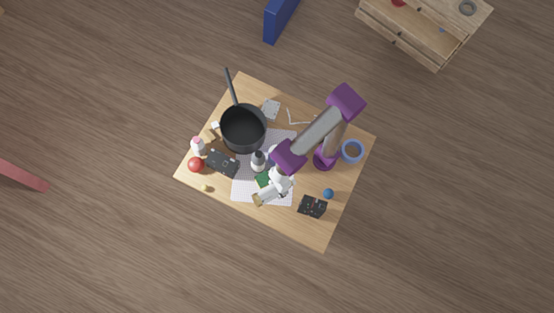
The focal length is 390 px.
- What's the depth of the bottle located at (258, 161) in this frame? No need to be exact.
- 5 feet
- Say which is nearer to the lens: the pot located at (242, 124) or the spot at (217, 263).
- the pot located at (242, 124)
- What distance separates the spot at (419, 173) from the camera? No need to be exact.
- 9 feet
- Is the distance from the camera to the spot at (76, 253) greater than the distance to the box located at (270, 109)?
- yes
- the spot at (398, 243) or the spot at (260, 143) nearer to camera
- the spot at (260, 143)
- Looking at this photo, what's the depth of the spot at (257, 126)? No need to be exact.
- 6 feet
